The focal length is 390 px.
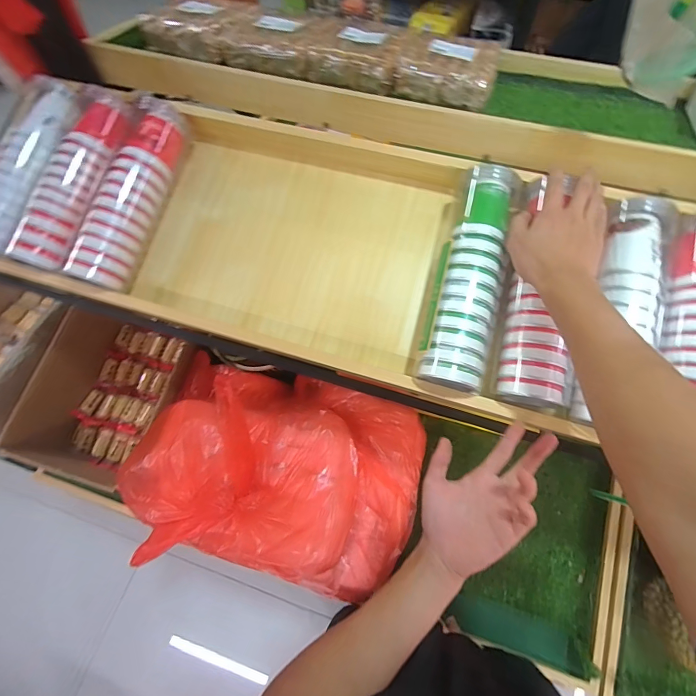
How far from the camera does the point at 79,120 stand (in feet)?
1.97

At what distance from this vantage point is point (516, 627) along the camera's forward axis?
74.2 centimetres

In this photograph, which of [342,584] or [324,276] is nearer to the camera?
[324,276]

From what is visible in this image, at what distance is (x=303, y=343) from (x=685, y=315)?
46.9 centimetres

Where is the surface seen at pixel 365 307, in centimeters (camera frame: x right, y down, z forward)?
(2.6, -5.9, 56.0)

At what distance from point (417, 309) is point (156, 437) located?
50.5 cm

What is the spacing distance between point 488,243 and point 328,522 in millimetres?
472

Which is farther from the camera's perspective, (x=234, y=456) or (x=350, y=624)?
(x=234, y=456)

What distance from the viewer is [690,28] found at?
34.6cm

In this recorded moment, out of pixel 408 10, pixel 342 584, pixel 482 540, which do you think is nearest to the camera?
pixel 482 540

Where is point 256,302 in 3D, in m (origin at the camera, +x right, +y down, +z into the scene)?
(-0.132, -0.067, 0.576)

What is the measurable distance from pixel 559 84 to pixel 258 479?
0.93 meters

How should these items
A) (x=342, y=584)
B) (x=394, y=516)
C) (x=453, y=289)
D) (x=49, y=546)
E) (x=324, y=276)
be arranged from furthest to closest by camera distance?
(x=49, y=546) → (x=394, y=516) → (x=342, y=584) → (x=324, y=276) → (x=453, y=289)

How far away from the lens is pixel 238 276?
588 millimetres

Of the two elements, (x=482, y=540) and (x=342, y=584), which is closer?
(x=482, y=540)

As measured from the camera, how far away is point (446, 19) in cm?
216.5

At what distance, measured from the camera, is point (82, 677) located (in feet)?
4.05

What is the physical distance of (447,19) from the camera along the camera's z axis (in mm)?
2165

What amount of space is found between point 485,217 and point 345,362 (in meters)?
0.26

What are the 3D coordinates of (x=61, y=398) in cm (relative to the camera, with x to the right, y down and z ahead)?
(-60.4, 10.6, 85.4)

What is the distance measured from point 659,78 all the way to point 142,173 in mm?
640

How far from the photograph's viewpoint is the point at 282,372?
2.674ft

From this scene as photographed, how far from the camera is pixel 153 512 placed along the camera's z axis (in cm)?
67.2
